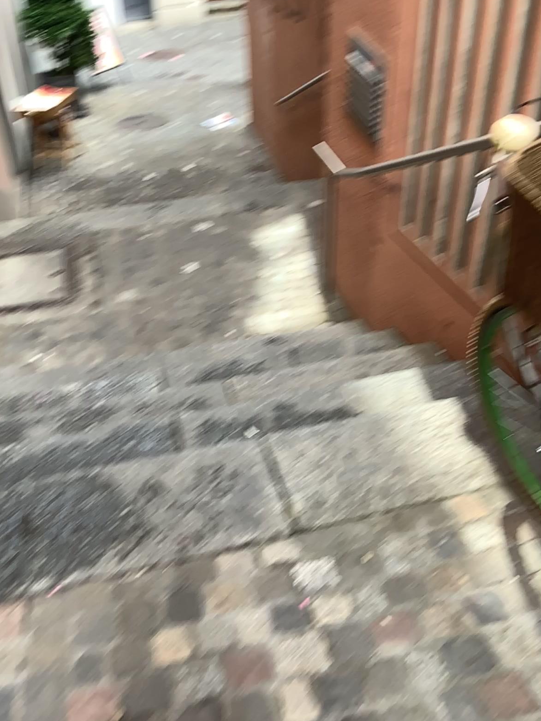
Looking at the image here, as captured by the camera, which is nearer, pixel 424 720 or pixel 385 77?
pixel 424 720

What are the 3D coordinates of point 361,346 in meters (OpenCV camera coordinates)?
(0.41, -0.06, 3.33)

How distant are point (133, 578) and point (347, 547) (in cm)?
54

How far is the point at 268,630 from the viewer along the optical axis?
66.2 inches

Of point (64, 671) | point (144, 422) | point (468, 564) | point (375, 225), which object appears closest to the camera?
point (64, 671)

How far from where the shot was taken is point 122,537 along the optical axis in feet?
6.37

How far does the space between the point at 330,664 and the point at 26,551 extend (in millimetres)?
834

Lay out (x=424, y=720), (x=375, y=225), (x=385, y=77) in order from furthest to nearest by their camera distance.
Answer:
(x=375, y=225) > (x=385, y=77) > (x=424, y=720)

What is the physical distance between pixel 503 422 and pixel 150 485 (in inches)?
42.9

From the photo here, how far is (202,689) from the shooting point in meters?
1.57

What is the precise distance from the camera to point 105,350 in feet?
12.7

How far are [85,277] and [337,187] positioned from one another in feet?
6.15

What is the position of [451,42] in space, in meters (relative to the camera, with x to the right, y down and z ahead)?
(0.62, -1.09, 2.50)

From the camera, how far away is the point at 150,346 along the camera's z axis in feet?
12.8

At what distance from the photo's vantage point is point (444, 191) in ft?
9.16

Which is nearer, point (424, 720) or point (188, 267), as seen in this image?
point (424, 720)

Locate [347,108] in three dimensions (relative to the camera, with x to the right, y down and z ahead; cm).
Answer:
(35, -114, 329)

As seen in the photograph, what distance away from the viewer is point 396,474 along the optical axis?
2.10 meters

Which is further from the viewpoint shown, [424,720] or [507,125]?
[507,125]

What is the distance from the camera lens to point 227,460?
216 cm

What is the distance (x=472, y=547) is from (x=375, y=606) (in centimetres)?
31

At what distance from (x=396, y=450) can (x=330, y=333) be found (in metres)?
1.58

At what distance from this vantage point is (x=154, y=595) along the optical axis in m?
1.78
